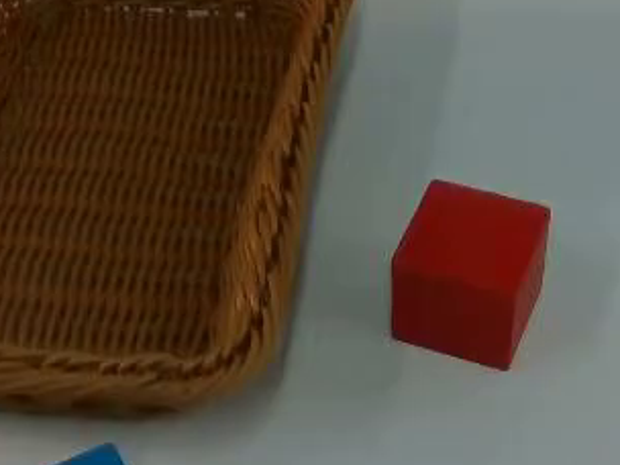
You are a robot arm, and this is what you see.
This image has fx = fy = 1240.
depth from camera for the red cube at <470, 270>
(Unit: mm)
456 millimetres

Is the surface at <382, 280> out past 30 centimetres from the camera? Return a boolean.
True

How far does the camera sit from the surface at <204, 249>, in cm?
51.9 centimetres

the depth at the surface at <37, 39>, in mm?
622 millimetres

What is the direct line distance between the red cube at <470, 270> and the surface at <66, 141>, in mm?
211 millimetres

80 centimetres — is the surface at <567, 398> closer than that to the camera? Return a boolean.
True

